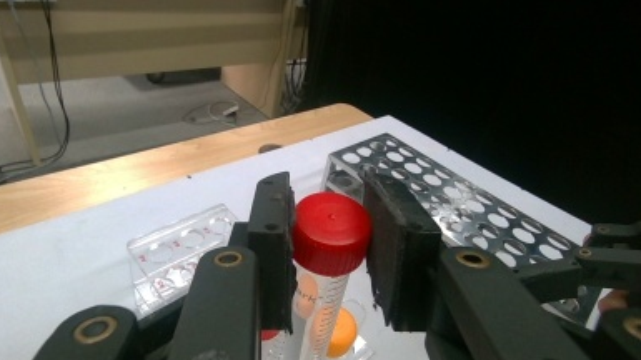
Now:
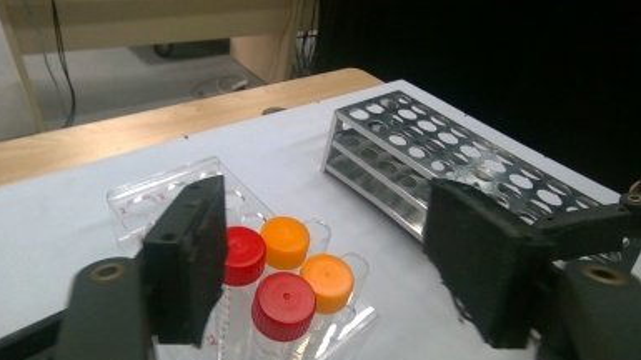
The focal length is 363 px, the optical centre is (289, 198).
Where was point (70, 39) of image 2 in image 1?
[66, 68]
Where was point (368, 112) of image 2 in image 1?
[359, 155]
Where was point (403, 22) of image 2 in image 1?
[388, 55]
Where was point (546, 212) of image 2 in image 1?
[521, 250]
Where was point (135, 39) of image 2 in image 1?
[130, 68]
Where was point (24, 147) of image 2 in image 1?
[34, 188]
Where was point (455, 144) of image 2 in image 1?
[438, 185]
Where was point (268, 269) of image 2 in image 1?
hidden
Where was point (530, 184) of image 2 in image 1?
[506, 223]
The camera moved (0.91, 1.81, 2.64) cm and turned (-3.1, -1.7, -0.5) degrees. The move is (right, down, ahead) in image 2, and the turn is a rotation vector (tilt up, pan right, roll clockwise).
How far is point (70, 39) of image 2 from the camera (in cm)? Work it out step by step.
Match in image 1: (66, 68)
Lens distortion: small
Corrected for the turn = (66, 68) rotated by (3.1, 1.7, 0.5) degrees = (77, 46)
Shift in x = 77 - 70 = 7 px, too small to triangulate
Depth by eye ≈ 128.5 cm
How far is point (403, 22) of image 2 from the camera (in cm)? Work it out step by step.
Match in image 1: (388, 55)
Lens distortion: small
Corrected for the turn = (388, 55) rotated by (3.1, 1.7, 0.5) degrees = (404, 31)
Shift in y = 31 - 22 = 9 px, too small to triangulate
Depth by eye ≈ 119.0 cm
